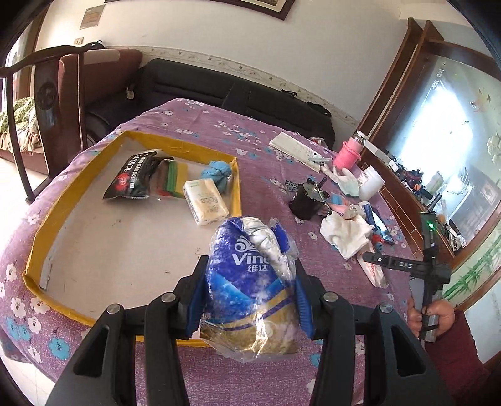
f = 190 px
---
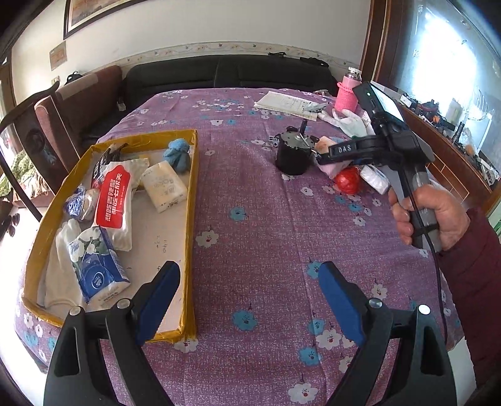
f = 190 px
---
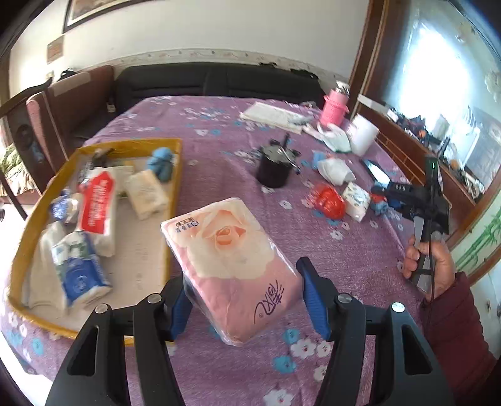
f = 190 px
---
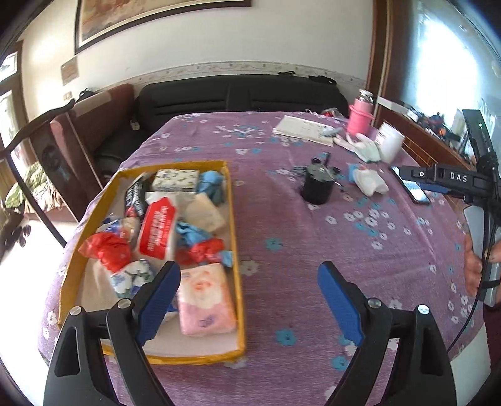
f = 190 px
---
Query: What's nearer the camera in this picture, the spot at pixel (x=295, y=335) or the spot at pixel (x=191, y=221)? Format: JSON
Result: {"estimate": "spot at pixel (x=295, y=335)"}
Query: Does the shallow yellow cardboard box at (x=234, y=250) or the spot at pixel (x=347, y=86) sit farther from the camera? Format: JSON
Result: {"estimate": "spot at pixel (x=347, y=86)"}
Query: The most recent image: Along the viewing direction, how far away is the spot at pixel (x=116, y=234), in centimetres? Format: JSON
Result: {"estimate_cm": 20}
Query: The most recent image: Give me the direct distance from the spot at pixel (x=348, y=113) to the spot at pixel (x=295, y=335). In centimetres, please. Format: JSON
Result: {"estimate_cm": 187}
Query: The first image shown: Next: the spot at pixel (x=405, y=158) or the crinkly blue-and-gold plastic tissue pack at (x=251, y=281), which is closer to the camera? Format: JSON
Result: {"estimate": "crinkly blue-and-gold plastic tissue pack at (x=251, y=281)"}
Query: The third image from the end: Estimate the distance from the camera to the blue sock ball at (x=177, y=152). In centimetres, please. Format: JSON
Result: {"estimate_cm": 27}
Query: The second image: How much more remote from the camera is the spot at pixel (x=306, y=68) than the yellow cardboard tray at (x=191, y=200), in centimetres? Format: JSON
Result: {"estimate_cm": 103}
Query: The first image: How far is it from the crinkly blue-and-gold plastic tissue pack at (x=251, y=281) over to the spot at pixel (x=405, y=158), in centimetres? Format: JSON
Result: {"estimate_cm": 188}
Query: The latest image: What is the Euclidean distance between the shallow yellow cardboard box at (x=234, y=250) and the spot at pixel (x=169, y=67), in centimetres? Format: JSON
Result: {"estimate_cm": 189}
